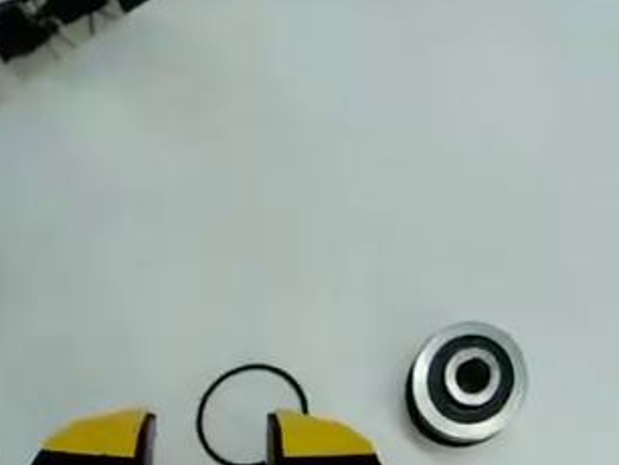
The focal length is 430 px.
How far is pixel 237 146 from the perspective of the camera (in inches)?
9.96

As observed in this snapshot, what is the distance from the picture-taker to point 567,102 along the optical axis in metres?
0.225

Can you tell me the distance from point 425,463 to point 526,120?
189 millimetres

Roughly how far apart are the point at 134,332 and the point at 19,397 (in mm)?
74

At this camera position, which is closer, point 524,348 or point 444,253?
point 524,348

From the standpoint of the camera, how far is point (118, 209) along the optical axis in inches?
9.40

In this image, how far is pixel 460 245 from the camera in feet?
0.605

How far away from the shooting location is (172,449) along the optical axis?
0.487 feet

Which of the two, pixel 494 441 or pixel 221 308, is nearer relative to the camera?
pixel 494 441

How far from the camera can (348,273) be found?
0.186 meters

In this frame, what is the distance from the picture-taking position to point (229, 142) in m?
0.256

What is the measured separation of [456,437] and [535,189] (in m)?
0.129

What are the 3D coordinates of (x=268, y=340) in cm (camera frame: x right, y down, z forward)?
(-1.6, 4.5, 17.3)

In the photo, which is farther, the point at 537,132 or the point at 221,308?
the point at 537,132

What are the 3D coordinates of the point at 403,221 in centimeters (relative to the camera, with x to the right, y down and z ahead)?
(4.4, -0.5, 19.8)

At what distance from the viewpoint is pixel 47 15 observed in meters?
2.814

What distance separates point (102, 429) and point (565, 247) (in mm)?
192

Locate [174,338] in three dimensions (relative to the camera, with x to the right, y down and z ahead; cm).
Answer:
(-5.8, 4.8, 18.0)

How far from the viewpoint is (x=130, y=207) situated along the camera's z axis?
0.237 m

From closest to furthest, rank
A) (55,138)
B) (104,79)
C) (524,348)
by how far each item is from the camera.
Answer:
(524,348) → (55,138) → (104,79)

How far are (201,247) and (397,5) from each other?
27.4 cm

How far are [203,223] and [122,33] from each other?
1.149ft

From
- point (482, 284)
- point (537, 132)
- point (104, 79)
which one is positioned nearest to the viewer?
point (482, 284)
